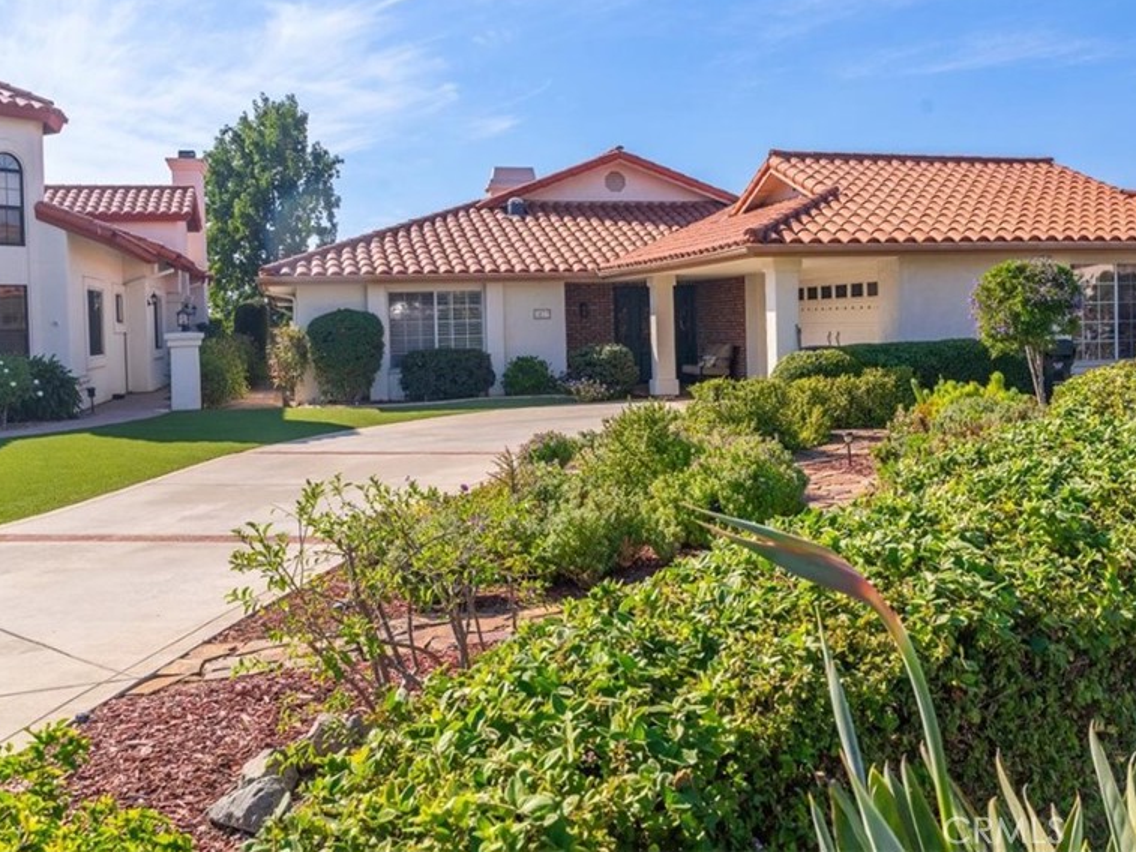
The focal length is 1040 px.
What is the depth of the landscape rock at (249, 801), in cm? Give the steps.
Endpoints: (223, 829), (278, 775)
Actual span ≈ 26.5 cm
Span in the image = √((278 − 223)² + (829 − 775)²) = 77 px
Depth = focal length × actual span ÷ span in the image = 1040 × 26.5 ÷ 77 = 357.9 cm
